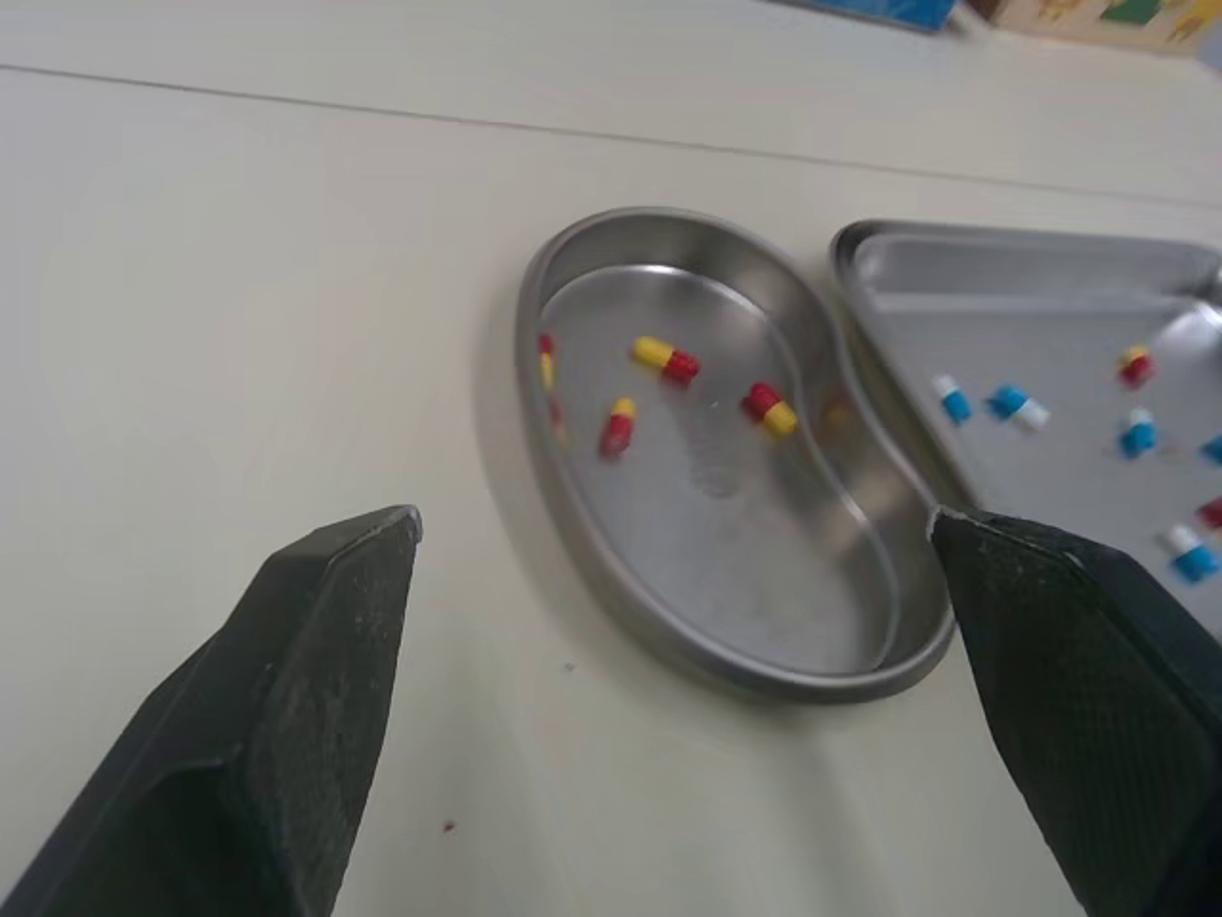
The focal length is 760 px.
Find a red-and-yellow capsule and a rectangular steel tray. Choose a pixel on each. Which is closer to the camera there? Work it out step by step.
Red-and-yellow capsule: pixel (676, 363), depth ≈ 24.5 cm
Rectangular steel tray: pixel (1037, 314), depth ≈ 35.2 cm
Comparison: 24.5 < 35.2
Answer: red-and-yellow capsule
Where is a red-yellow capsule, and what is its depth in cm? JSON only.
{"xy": [617, 434], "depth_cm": 22.3}
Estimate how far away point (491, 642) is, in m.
0.17
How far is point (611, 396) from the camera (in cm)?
23.7
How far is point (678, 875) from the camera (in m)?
0.16
